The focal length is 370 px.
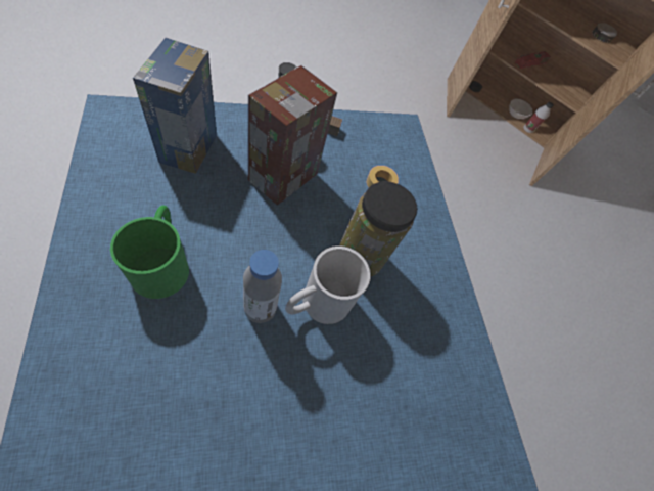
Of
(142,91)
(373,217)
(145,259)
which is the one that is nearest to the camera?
(373,217)

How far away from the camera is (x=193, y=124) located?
53.3 centimetres

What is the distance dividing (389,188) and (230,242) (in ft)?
0.814

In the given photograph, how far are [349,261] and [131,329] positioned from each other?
0.953 feet

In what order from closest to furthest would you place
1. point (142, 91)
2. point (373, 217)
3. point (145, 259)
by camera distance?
point (373, 217)
point (142, 91)
point (145, 259)

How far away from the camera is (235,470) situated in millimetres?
422

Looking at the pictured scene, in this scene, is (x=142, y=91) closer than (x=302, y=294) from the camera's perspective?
No

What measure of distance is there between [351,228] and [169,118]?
0.288m

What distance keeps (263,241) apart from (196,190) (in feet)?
0.447

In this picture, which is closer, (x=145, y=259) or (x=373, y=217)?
(x=373, y=217)

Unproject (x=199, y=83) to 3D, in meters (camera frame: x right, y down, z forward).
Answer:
(-0.174, -0.222, 0.513)

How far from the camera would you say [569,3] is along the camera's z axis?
1625mm

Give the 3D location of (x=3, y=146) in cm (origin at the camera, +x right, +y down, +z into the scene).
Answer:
(-112.2, -34.2, 129.9)

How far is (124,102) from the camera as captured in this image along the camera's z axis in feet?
2.113

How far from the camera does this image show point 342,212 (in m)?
0.619

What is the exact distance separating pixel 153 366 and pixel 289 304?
183mm

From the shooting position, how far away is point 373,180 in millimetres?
639

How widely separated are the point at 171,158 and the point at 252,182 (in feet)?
0.423

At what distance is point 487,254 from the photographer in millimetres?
1463

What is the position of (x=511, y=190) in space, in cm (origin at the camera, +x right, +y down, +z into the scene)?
(81.5, -24.1, 165.3)

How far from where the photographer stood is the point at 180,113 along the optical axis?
0.494 meters

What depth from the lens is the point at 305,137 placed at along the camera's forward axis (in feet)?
1.684
